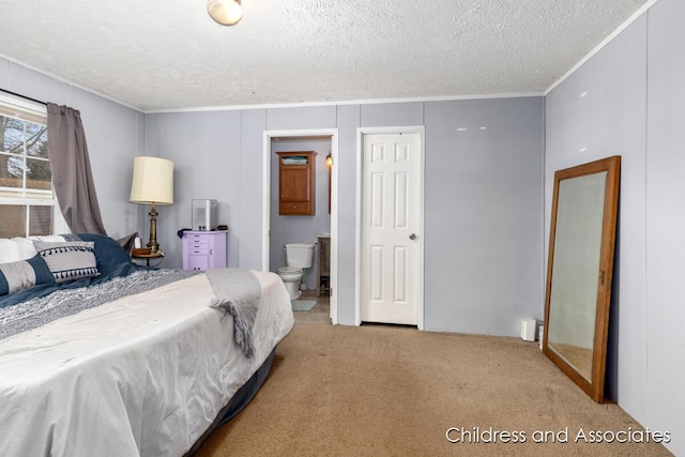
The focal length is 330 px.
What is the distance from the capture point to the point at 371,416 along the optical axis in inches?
75.7

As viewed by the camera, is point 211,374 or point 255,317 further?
point 255,317

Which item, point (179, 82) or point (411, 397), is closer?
point (411, 397)

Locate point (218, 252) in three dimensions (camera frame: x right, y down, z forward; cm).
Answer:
(-135, 26, 357)

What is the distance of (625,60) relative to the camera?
6.73 ft

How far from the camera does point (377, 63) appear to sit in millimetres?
2607

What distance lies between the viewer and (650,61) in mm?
1849

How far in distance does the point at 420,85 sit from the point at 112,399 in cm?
310

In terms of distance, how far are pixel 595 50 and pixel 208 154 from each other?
3668 mm

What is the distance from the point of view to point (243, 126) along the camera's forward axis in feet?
12.0

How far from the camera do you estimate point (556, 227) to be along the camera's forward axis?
283 centimetres

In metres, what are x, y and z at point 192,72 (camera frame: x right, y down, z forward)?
(-1.28, -1.33, 2.78)

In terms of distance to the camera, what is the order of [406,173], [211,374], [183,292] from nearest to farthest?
[211,374]
[183,292]
[406,173]

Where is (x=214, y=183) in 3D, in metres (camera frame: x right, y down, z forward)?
(-1.47, -0.52, 3.73)

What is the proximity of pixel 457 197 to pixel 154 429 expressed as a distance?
119 inches

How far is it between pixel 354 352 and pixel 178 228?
2479 millimetres

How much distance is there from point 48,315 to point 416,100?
10.8 feet

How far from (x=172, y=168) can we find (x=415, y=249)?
110 inches

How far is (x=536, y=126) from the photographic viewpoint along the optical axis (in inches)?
125

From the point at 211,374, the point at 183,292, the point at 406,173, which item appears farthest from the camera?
the point at 406,173

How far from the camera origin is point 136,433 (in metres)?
1.08

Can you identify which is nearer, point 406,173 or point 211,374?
point 211,374

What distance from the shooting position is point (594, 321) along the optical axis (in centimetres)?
219
